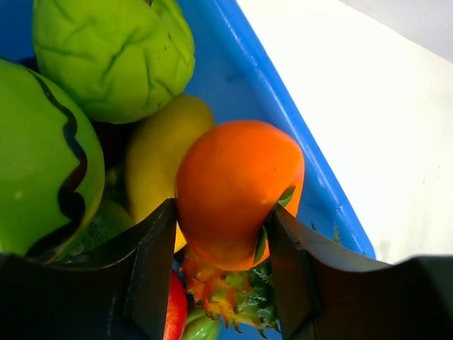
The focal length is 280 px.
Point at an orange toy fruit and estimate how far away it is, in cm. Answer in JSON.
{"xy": [238, 169], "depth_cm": 12.0}
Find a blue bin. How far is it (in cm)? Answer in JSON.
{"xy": [236, 78], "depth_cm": 15.2}
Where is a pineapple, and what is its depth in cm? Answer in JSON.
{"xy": [238, 297], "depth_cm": 18.5}
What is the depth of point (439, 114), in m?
0.496
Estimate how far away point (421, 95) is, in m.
0.457
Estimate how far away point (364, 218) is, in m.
0.417
